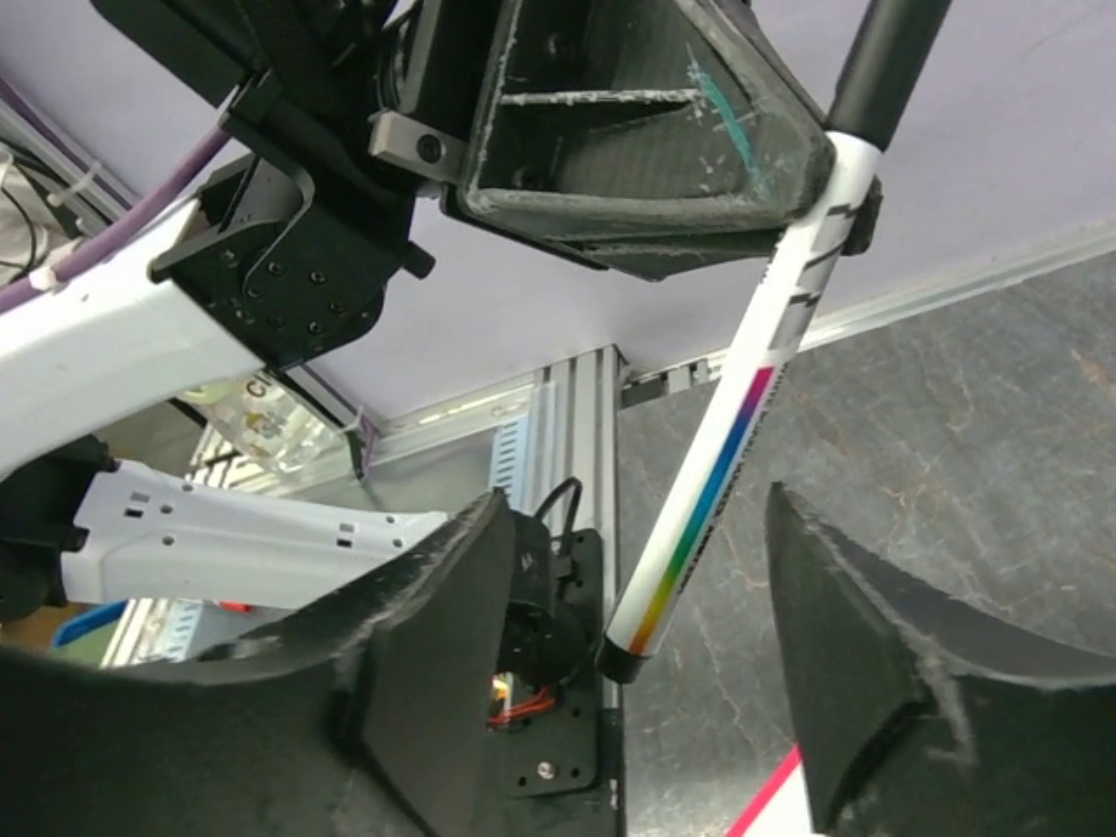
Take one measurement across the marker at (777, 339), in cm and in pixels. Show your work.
Actual size ≈ 1.0 cm
Endpoints: (742, 324), (798, 348)
Size in the image = √((798 - 742)² + (348 - 324)²) = 61 px
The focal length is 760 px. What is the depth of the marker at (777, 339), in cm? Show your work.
Distance from the camera = focal length · actual size / size in the image = 760 · 1.0 / 61 = 12.5 cm
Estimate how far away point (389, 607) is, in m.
0.085
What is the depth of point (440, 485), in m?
0.736
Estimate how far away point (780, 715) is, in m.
0.076
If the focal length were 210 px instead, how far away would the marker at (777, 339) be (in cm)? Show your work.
Distance from the camera = focal length · actual size / size in the image = 210 · 1.0 / 61 = 3.4 cm
